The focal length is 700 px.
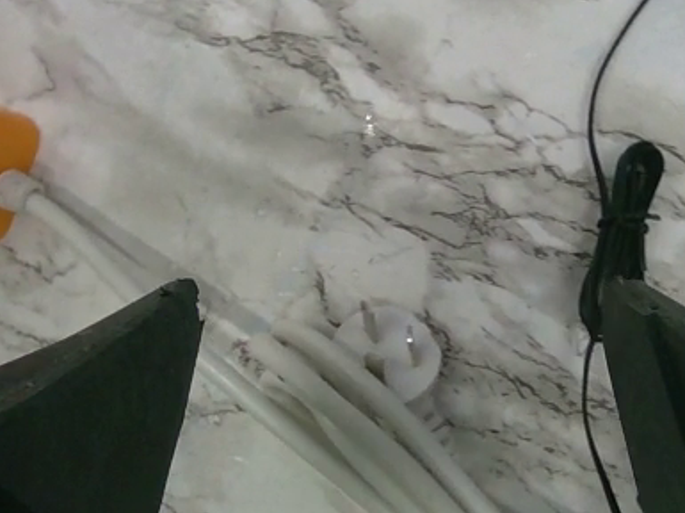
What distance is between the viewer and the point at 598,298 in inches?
8.32

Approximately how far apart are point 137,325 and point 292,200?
12.9 centimetres

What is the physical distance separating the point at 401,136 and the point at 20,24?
147mm

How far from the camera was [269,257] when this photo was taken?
251 mm

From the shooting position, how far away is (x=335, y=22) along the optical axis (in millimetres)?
242

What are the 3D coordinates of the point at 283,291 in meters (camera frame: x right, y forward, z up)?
(-0.020, 0.250, -0.012)

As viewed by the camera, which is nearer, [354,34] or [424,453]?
[424,453]

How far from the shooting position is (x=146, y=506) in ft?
0.422

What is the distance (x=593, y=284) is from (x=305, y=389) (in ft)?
0.304

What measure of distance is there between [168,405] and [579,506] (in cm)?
15.8

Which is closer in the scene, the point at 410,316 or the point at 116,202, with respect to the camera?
the point at 410,316

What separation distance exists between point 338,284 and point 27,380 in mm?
152

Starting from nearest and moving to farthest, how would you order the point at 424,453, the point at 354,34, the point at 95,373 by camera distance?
1. the point at 95,373
2. the point at 424,453
3. the point at 354,34

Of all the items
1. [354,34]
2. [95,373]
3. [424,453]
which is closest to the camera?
[95,373]

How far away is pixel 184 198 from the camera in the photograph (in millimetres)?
256

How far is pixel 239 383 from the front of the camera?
22.3 centimetres

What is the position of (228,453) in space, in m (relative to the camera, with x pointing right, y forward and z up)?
(-0.039, 0.257, -0.069)

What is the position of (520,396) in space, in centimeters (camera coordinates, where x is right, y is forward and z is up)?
(6.1, 23.6, -4.8)

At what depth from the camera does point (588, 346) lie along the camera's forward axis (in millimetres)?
218

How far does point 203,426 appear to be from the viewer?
25.8 centimetres

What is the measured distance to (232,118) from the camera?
0.251 meters

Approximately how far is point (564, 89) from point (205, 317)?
148 millimetres

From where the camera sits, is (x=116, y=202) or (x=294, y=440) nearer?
(x=294, y=440)
